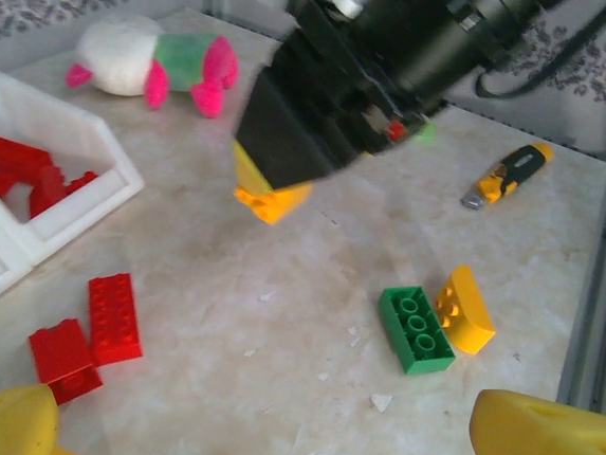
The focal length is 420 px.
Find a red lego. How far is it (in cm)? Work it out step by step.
Location: (63, 362)
Edges: (50, 328), (76, 397)
Size in pixels = √((76 − 50)² + (397 − 328)²) = 74 px
True size ≈ 4.8 cm
Distance = focal length × true size / size in pixels = 420 × 4.8 / 74 = 27.2 cm
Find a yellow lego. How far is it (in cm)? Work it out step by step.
Location: (469, 327)
Edges: (449, 279), (477, 350)
Size in pixels = √((477 − 449)² + (350 − 279)²) = 76 px
True size ≈ 5.6 cm
Distance = focal length × true size / size in pixels = 420 × 5.6 / 76 = 30.9 cm
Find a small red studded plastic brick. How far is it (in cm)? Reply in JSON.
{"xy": [3, 156], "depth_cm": 39.3}
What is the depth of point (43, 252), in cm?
31.1
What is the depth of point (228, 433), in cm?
26.4
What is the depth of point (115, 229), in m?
0.375
